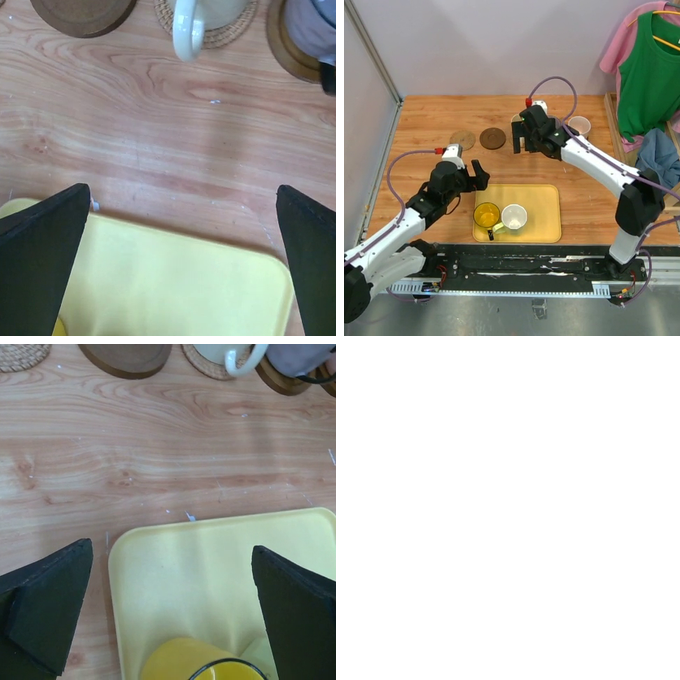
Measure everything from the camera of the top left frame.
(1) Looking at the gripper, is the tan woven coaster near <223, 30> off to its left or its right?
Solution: Should be right.
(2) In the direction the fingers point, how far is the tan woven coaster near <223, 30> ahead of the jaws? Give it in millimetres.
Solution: The tan woven coaster near <223, 30> is 192 mm ahead.
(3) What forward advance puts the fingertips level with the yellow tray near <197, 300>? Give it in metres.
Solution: Close to 0.010 m.
